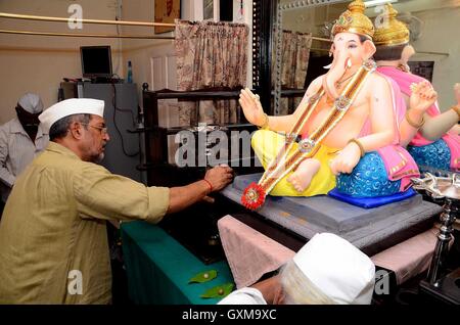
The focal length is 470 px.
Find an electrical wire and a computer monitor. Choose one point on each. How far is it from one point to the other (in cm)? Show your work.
Electrical wire: at (115, 122), depth: about 480.7 cm
Computer monitor: at (96, 61), depth: about 479.4 cm
Offset across the image: about 64.0 cm
Depth offset = 480.7 - 479.4 = 1.3 cm
Straight-line distance = sqrt(offset across the image^2 + depth offset^2) = sqrt(64.0^2 + 1.3^2) = 64.0 cm
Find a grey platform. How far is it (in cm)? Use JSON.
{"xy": [338, 215], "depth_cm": 170.8}
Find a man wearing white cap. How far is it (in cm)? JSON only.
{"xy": [315, 276], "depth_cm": 131.9}
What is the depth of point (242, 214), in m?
2.031
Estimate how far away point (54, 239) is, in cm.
200.4
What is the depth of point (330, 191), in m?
1.908
